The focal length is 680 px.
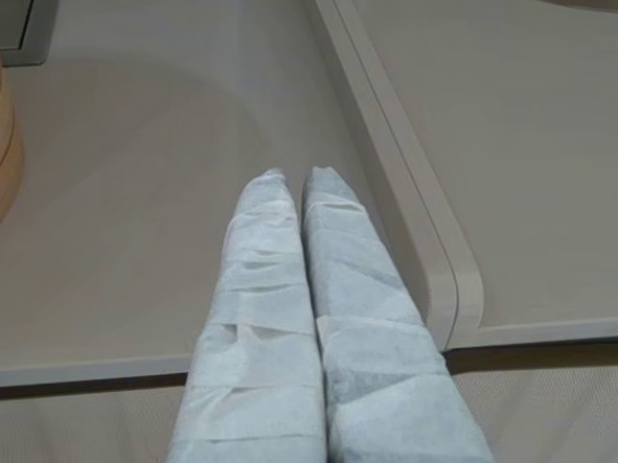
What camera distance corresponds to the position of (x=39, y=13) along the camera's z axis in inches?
14.98

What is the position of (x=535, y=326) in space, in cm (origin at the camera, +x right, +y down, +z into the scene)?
(8.1, 3.4, 25.4)

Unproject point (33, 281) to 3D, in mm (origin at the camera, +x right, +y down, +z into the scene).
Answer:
(-107, 19, 251)

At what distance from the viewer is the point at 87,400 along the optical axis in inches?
9.33

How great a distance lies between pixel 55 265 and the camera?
0.845ft

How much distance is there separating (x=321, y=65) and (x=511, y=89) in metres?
0.098

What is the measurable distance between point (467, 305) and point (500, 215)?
58 mm

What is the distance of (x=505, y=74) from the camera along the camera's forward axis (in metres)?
0.362

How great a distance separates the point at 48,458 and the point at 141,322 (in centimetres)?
7.0

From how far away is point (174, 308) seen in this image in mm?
249

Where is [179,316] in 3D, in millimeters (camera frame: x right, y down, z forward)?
(-49, 31, 247)

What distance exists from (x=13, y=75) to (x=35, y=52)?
0.021m

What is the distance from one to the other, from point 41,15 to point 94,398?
0.249 metres

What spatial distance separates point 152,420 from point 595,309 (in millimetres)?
170

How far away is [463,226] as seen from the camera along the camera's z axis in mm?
285

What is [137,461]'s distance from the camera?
0.881 ft

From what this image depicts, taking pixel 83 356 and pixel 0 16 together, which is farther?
pixel 0 16

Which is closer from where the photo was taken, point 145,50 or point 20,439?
point 20,439

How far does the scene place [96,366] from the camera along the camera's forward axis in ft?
0.758

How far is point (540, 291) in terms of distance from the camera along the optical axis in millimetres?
266

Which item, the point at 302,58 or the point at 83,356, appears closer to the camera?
the point at 83,356
